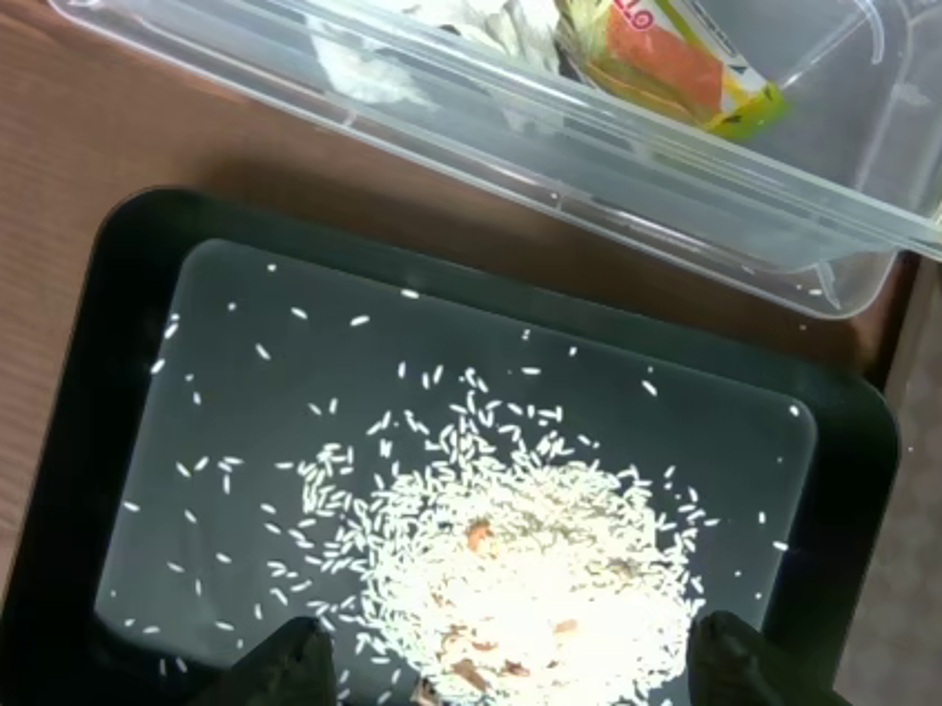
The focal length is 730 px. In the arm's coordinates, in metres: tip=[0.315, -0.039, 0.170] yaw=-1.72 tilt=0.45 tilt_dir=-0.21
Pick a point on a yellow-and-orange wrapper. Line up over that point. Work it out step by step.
Yellow-and-orange wrapper: at (644, 43)
Spot straight below the gripper: (486, 484)
Gap right in the image ~ 0.053 m
Gap up in the image ~ 0.157 m
Image right, in the arm's axes = (cos(yaw), sin(yaw)) = (cos(-1.72), sin(-1.72)) = (-0.149, -0.989)
Image up, in the arm's axes = (-sin(yaw), cos(yaw)) = (0.989, -0.149)
Move = gap right * image right + gap up * image up = 0.053 * (-0.149, -0.989) + 0.157 * (0.989, -0.149) = (0.147, -0.076) m
Goal = tip + move = (0.315, -0.039) + (0.147, -0.076) = (0.462, -0.115) m
Distance to move = sqrt(0.147**2 + (-0.076)**2) = 0.165 m
Already lined up (within 0.02 m)? 0.165 >= 0.02, so no
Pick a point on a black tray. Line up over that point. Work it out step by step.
Black tray: at (90, 682)
Spot straight below the gripper: (486, 484)
Gap right in the image ~ -0.147 m
Gap up in the image ~ -0.075 m
Image right, in the arm's axes = (cos(yaw), sin(yaw)) = (cos(-1.72), sin(-1.72)) = (-0.149, -0.989)
Image up, in the arm's axes = (-sin(yaw), cos(yaw)) = (0.989, -0.149)
Move = gap right * image right + gap up * image up = -0.147 * (-0.149, -0.989) + (-0.075) * (0.989, -0.149) = (-0.052, 0.157) m
Goal = tip + move = (0.315, -0.039) + (-0.052, 0.157) = (0.263, 0.118) m
Distance to move = sqrt((-0.052)**2 + 0.157**2) = 0.165 m
Already lined up (within 0.02 m)? 0.165 >= 0.02, so no
